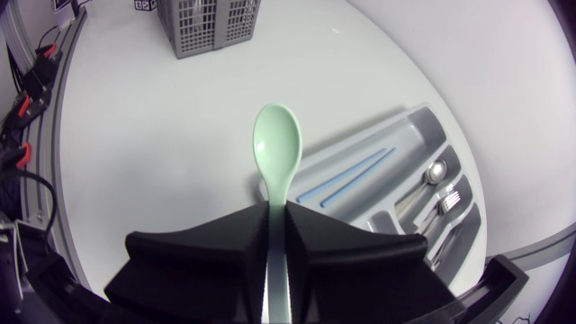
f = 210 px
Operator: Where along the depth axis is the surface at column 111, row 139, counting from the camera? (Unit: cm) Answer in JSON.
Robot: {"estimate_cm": 20.1}
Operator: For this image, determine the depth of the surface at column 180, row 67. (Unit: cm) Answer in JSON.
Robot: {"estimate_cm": 27.4}
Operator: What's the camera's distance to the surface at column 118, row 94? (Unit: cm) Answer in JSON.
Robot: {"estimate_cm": 22.9}
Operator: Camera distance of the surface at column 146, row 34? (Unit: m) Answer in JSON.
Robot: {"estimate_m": 0.291}
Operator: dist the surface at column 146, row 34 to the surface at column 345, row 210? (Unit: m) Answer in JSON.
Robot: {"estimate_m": 0.463}
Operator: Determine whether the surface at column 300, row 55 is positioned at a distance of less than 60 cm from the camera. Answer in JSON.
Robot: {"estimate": true}
